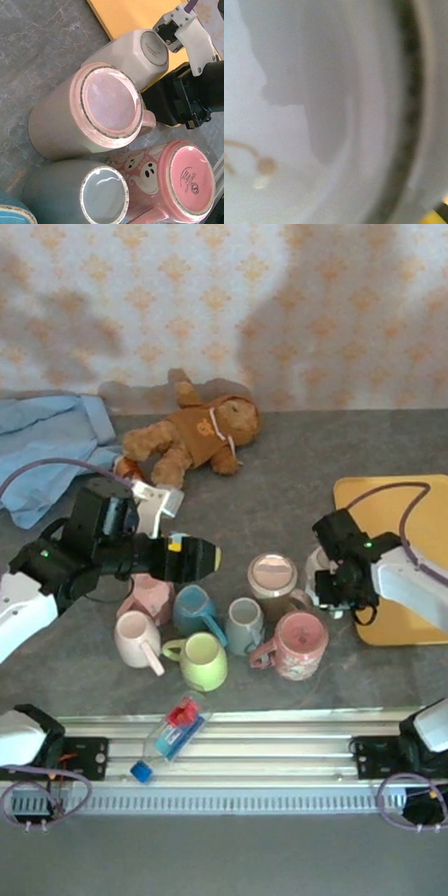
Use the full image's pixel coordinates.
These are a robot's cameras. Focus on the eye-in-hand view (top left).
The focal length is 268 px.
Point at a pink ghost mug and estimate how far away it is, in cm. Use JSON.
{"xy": [182, 175], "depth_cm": 27.7}
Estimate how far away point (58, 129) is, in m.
0.26
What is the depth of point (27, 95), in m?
0.33
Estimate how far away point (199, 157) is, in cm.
29.6
